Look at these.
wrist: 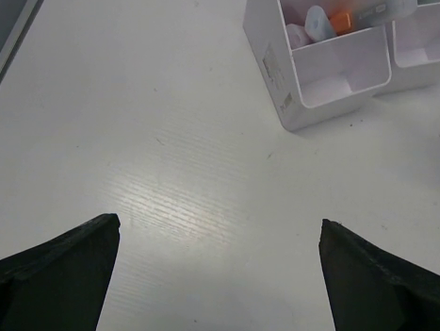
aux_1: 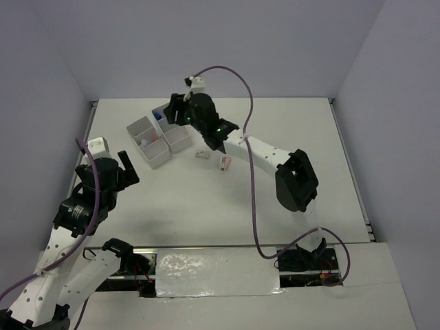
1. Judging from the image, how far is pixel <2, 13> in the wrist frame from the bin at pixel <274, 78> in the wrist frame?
311 mm.
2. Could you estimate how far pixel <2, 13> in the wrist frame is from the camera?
423 mm.
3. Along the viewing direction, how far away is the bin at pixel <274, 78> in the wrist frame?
375 mm.
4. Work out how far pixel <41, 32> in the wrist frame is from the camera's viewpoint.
408 mm.
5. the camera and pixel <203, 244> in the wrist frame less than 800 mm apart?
Yep.
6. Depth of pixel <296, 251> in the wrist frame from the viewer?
371 mm.
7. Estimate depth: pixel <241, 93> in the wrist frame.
407 mm.
